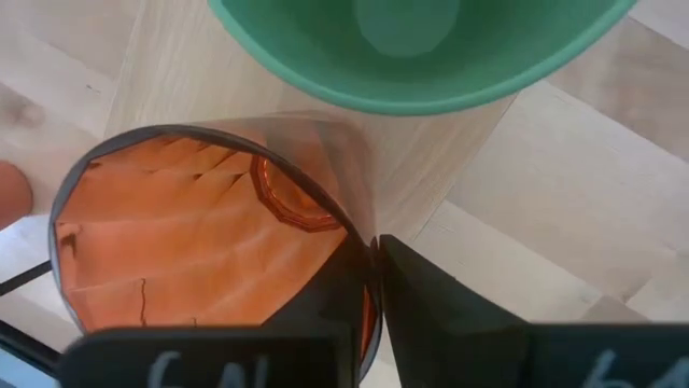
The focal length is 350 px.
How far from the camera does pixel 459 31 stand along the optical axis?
165 mm

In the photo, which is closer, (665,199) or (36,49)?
(665,199)

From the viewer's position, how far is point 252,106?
194 mm

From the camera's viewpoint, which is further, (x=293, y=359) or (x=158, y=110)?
(x=158, y=110)

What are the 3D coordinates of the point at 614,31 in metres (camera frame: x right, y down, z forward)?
(0.150, -0.091, 0.192)

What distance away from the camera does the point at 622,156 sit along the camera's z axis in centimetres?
21.0

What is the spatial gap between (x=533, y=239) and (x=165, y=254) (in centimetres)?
22.1

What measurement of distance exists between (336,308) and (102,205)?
9.2 cm

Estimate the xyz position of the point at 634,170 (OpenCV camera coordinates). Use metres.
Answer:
(0.178, -0.015, 0.211)

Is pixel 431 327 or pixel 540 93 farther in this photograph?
pixel 540 93

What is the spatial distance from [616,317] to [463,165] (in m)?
0.17

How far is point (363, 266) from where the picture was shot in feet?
0.28

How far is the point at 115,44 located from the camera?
0.794ft

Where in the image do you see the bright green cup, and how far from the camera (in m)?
[419, 54], 0.174 m

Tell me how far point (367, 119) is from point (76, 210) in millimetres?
132

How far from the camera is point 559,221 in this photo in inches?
8.95

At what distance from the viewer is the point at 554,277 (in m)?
0.24

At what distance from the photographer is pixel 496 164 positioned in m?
0.22
